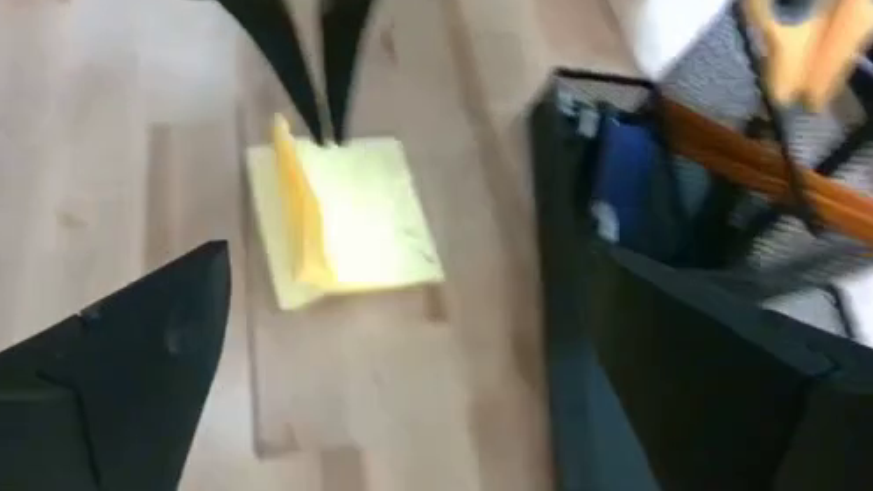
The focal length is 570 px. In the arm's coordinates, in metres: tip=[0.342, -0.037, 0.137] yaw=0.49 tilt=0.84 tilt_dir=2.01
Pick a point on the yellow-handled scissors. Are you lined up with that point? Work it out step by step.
Yellow-handled scissors: pixel (817, 36)
Spot straight below the gripper: (367, 376)
Gap right in the image ~ 0.159 m
Gap up in the image ~ 0.108 m
Image right, in the arm's axes = (cos(yaw), sin(yaw)) = (cos(0.49), sin(0.49)) = (0.882, 0.471)
Image up, in the arm's axes = (-sin(yaw), cos(yaw)) = (-0.471, 0.882)
Move = gap right * image right + gap up * image up = 0.159 * (0.882, 0.471) + 0.108 * (-0.471, 0.882) = (0.089, 0.170) m
Target = tip + move = (0.342, -0.037) + (0.089, 0.170) = (0.431, 0.133) m
Length of the move = sqrt(0.089**2 + 0.170**2) = 0.192 m
Lined up (within 0.02 m)? 0.192 >= 0.02, so no
